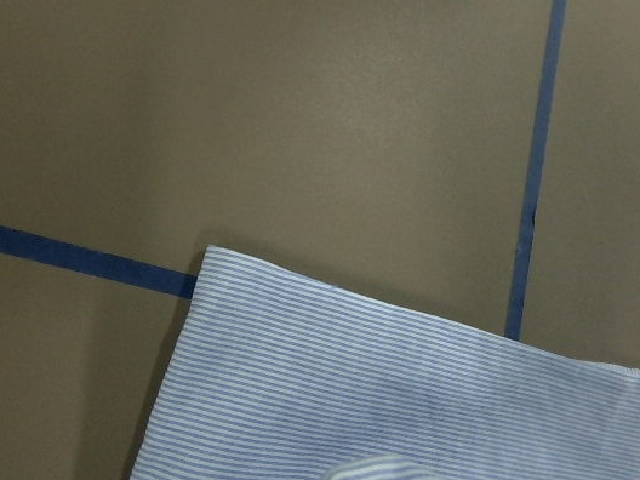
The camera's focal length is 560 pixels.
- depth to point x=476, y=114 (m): 0.30
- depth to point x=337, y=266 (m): 0.26
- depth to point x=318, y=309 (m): 0.25
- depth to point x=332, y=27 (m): 0.27
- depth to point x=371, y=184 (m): 0.27
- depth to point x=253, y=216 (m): 0.25
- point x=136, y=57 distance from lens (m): 0.23
